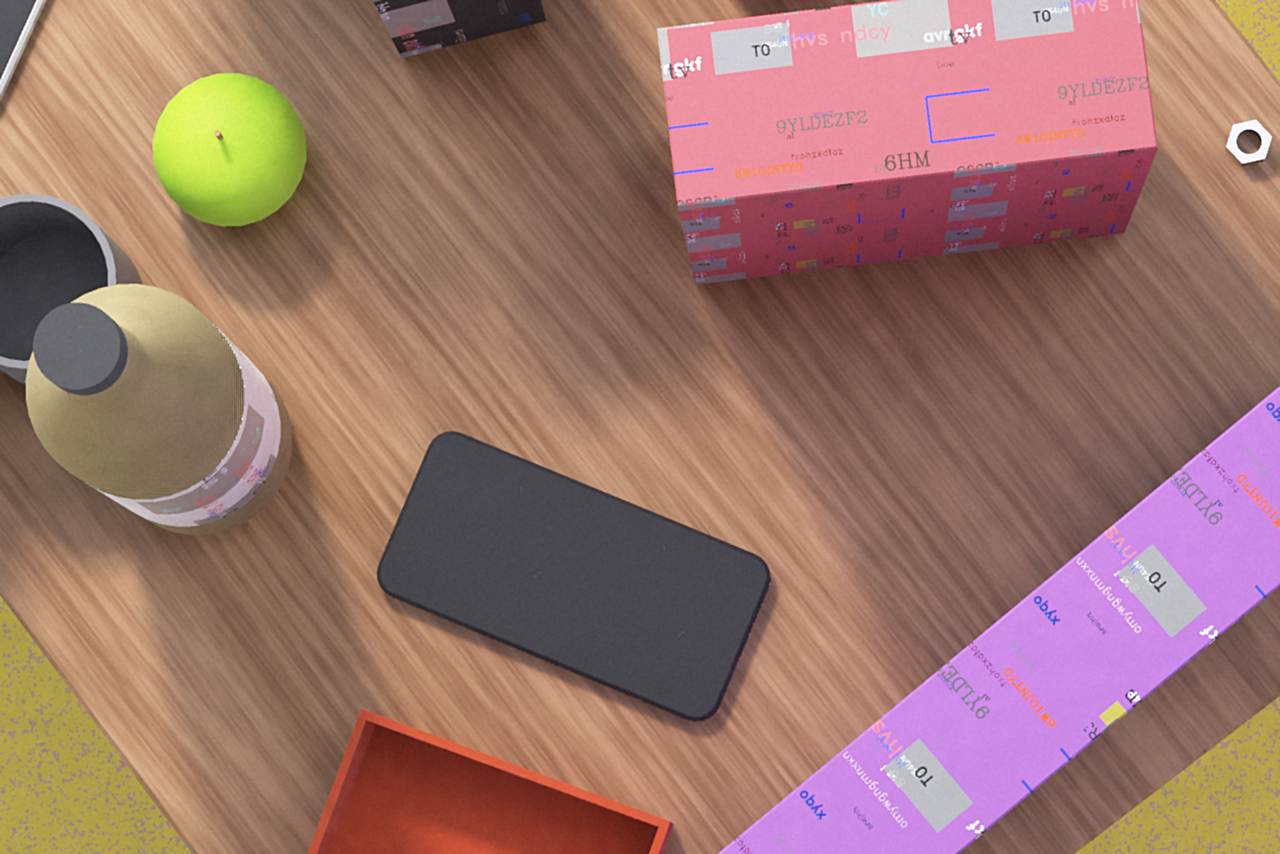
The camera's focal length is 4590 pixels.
how far is it the nut at x=1254, y=130 to the spot at pixel x=516, y=509
Answer in m. A rough figure will do. Tell me briefly. I'd say 0.3 m.
distance from the bottle at x=157, y=409 to the spot at pixel x=683, y=699, in m? A rough figure will do. Tell me briefly. My estimate is 0.3 m.
Is the bottle at x=157, y=409 nearer than 3.6 m to the camera or not? (Y/N) Y.
Camera distance of the box at x=904, y=131, in m? A rough figure will do. Tell me briefly. It's 1.7 m away.
What distance separates the phone at x=574, y=576 from the camera, in m? A rough figure will do. Tell me briefly. Depth: 1.8 m.
Need depth of the nut at x=1254, y=130 from the camera. Answer in m. A rough figure will do. Tell me briefly. Estimated at 1.9 m.
